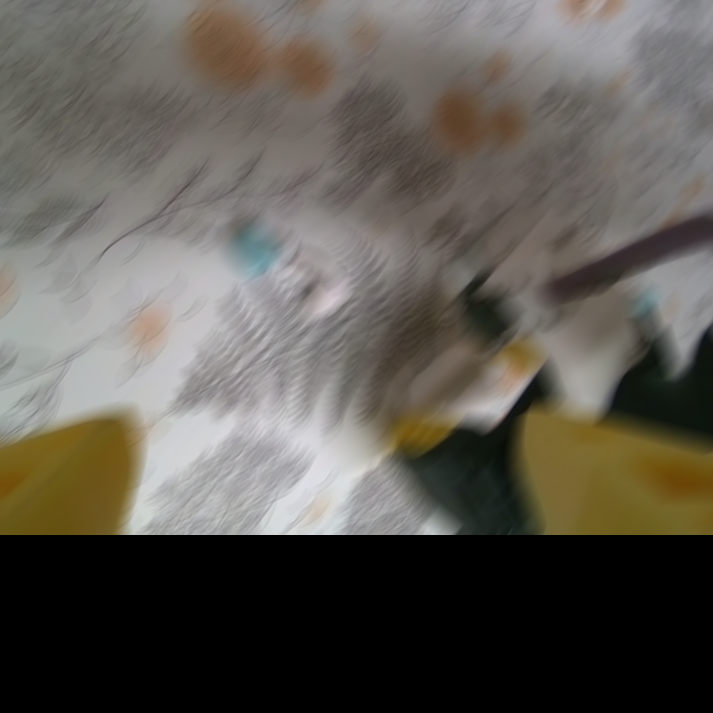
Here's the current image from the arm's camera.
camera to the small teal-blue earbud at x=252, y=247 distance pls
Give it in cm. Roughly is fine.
roughly 21 cm
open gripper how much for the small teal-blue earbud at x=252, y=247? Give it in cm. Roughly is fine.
roughly 2 cm
